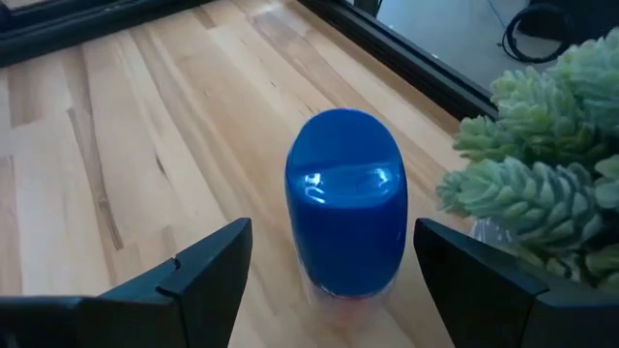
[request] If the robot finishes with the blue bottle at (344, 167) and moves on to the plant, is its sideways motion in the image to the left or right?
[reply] Right.
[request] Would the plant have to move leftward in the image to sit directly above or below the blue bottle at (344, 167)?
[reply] Yes.
